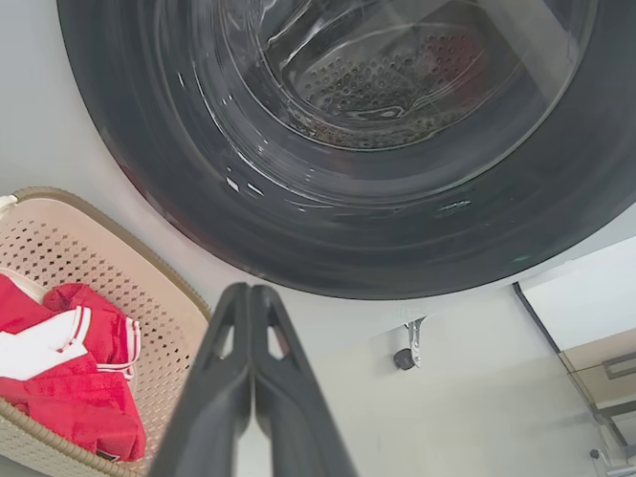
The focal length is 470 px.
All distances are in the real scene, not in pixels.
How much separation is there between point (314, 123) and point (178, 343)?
0.855 ft

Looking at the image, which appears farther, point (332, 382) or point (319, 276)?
point (332, 382)

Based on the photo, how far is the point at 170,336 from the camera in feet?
1.585

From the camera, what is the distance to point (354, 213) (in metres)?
0.402

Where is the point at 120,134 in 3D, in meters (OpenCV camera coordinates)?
(-0.152, -0.080, 0.345)

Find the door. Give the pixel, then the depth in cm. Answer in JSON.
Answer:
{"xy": [414, 244], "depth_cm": 40.2}

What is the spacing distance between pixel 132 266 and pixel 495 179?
0.345 meters

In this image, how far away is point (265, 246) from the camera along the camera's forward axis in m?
0.410

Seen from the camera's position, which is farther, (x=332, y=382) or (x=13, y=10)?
(x=332, y=382)

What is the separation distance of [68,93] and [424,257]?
325mm

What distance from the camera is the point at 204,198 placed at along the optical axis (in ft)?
1.265

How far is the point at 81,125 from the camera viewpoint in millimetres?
380

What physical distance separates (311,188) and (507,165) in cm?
15.0

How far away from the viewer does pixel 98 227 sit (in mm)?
441

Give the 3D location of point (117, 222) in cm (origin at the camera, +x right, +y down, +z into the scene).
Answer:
(-20.3, -1.5, 45.7)

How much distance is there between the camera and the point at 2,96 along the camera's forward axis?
1.182 ft

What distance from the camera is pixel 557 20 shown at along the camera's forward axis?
1.108 ft

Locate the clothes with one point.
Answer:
(70, 388)

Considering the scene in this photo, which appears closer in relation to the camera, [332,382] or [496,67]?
[496,67]
